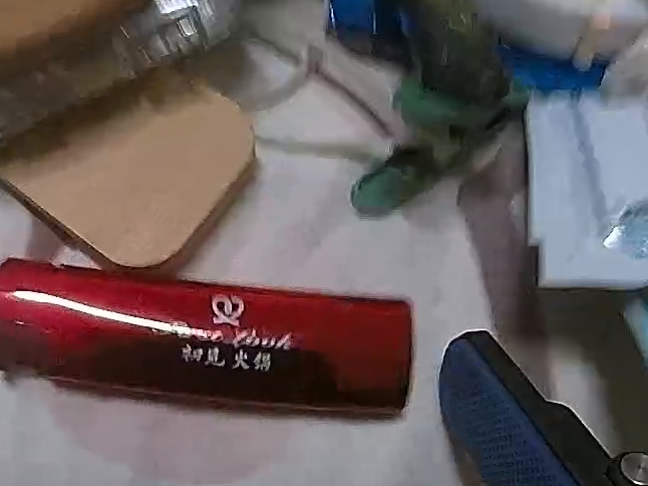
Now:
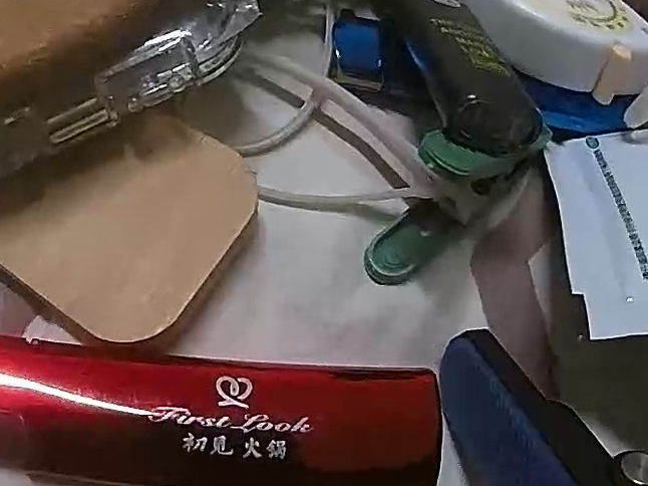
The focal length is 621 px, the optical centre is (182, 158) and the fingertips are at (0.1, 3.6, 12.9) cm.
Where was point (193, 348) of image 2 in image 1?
[194, 270]
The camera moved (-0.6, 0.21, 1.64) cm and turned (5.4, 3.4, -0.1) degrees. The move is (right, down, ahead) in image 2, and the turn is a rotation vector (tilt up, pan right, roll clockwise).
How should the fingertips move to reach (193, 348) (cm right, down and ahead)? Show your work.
Match in image 1: (194, 270)
Lens distortion: small
Without the rotation = (194, 270) rotated by (-5.4, -3.4, 0.1) degrees = (157, 332)
Parallax in x = 157 − 193 = -36 px
Pixels from centre = 157 − 182 = -25 px
Depth = (focal length × move right − pixels from centre × move ahead) / parallax = (621 × (-0.6) − (-25) × 1.64) / (-36) = (-372.6 − (-41)) / (-36) = -331.6 / (-36) = 9.2 cm
Right of the camera = (x − centre x) × depth / focal length = (193 − 182) × 9.2 / 621 = 0.2 cm
Down from the camera = (y − centre y) × depth / focal length = (348 − 158) × 9.2 / 621 = 2.8 cm
Offset = (right, down, depth) − fingertips = (0.2, 2.8, 9.2) − (0.1, 3.6, 12.9) = (0.1, -0.8, -3.7) cm
Between the fingers? maybe
